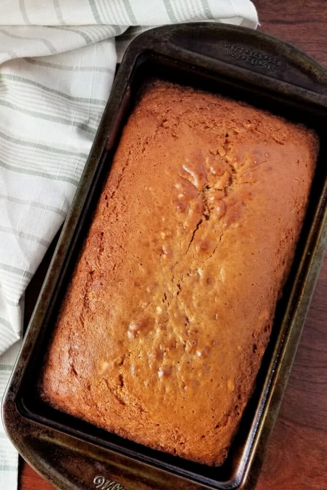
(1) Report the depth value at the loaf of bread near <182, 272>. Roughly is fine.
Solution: About 18 inches.
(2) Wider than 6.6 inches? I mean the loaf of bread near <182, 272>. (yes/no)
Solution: No.
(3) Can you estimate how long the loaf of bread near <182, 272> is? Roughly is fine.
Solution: About 9 inches.
